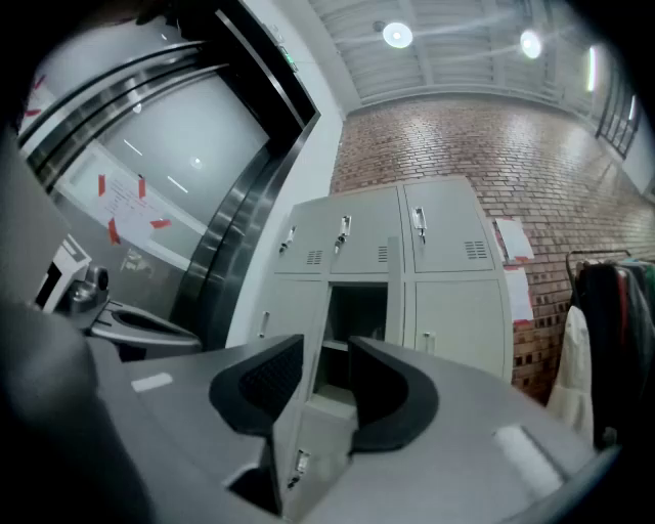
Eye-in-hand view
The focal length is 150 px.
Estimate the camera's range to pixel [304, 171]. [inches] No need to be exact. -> Roughly 41 in.
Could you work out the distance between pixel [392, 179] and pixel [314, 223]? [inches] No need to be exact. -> Roughly 37 in.
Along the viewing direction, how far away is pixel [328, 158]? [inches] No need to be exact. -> Roughly 58 in.
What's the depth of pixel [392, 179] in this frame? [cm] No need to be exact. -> Roughly 118 cm.
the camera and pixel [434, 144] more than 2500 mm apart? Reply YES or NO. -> NO.
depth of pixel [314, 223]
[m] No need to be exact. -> Roughly 0.72 m.
